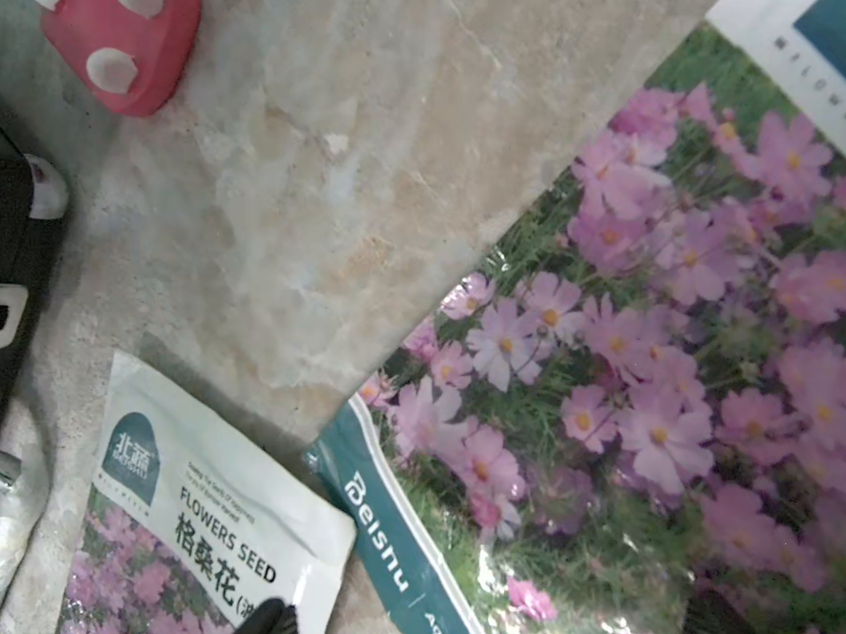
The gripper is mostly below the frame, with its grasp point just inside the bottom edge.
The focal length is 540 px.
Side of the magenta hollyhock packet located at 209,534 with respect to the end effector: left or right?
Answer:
left
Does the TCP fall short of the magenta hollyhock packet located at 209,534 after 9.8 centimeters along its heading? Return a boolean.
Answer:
False
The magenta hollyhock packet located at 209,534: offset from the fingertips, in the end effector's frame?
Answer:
7.8 centimeters to the left, then 3.4 centimeters down, then 5.0 centimeters forward
